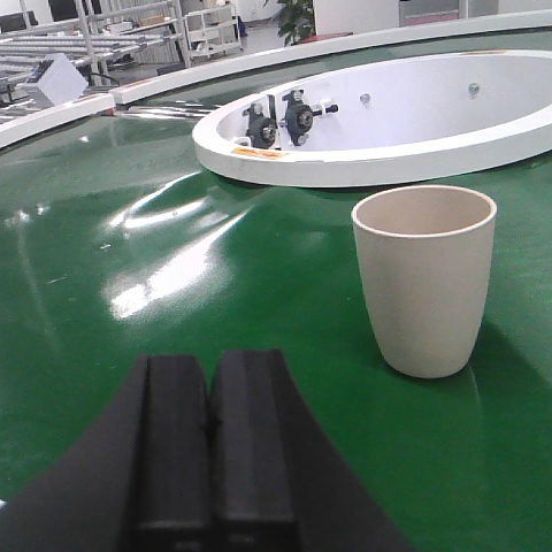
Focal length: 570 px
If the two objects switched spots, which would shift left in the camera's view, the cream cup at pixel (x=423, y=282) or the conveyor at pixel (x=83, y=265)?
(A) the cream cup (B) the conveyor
A
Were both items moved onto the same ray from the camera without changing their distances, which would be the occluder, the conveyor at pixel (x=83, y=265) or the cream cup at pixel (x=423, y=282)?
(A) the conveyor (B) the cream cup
B
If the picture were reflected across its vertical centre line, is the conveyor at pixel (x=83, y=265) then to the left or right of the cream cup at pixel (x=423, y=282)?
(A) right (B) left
A
